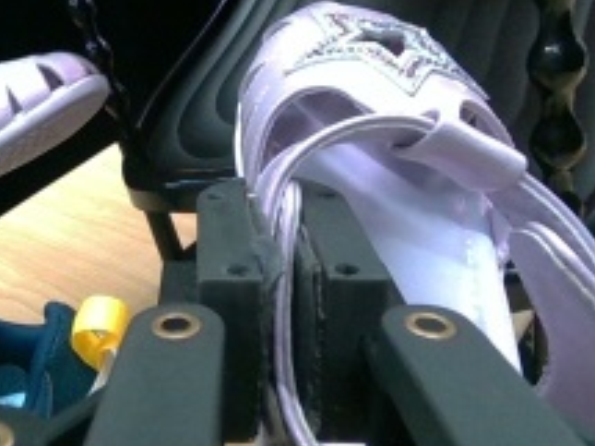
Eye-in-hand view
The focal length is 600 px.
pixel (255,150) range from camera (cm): 13
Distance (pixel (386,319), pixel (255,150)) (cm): 6
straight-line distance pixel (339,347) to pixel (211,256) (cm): 2
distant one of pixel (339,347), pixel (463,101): pixel (463,101)
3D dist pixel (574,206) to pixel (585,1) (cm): 12
